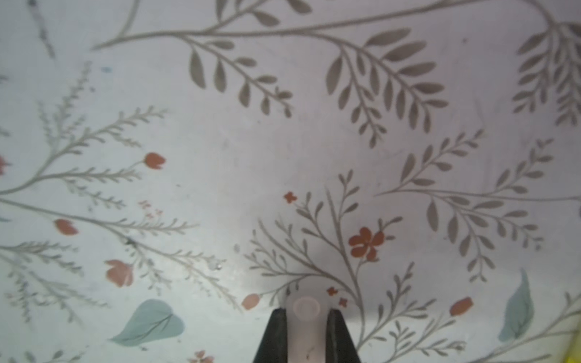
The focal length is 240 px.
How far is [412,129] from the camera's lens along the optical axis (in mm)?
77

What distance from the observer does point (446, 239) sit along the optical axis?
3.37 inches

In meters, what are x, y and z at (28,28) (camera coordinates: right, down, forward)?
(-0.078, -0.043, 0.080)

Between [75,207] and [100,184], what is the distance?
0.045ft

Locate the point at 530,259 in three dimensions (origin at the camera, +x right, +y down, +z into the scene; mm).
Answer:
(91, 28, 85)

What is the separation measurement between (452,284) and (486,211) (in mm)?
29

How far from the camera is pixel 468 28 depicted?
69mm

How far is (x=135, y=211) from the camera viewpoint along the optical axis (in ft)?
0.304

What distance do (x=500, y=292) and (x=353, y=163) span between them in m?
0.077

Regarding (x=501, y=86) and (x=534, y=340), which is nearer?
(x=501, y=86)

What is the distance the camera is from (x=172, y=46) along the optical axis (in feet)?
0.254

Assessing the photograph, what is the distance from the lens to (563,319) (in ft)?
0.296

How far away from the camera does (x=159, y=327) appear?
10.6 cm

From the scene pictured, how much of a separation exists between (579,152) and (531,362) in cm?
8.6

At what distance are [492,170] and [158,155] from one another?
114 millimetres

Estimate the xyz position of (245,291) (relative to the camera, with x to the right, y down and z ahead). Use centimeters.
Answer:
(-1.8, 4.1, 9.8)

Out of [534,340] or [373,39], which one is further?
[534,340]

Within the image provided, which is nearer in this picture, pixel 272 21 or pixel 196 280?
pixel 272 21

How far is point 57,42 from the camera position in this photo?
80 mm

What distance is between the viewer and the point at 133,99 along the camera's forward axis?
8.2 cm

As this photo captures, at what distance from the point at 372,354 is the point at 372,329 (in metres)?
0.012
